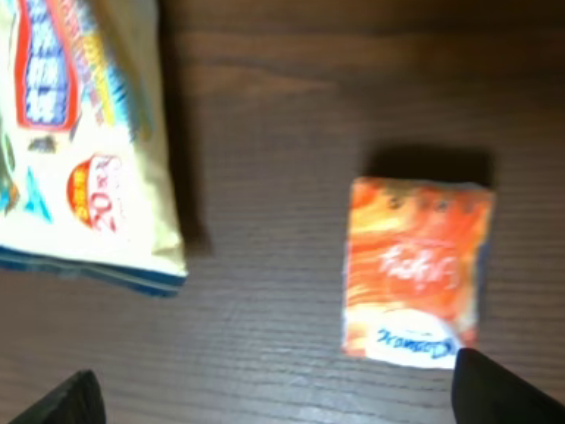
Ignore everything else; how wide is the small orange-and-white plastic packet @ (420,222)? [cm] It's about 5.0 centimetres across.
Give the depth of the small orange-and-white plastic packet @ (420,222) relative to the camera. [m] It's 0.176 metres away.
